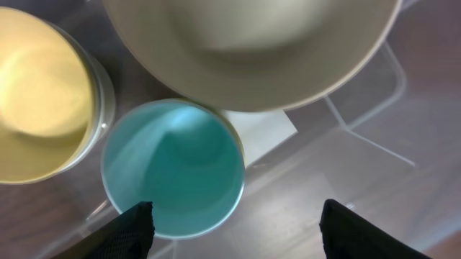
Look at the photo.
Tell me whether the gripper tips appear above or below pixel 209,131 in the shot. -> below
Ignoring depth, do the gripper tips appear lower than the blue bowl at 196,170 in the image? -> yes
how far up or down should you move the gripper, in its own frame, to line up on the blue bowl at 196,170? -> down 0.05 metres
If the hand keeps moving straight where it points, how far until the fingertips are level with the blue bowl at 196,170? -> about 0.09 metres
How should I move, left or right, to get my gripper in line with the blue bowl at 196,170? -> left
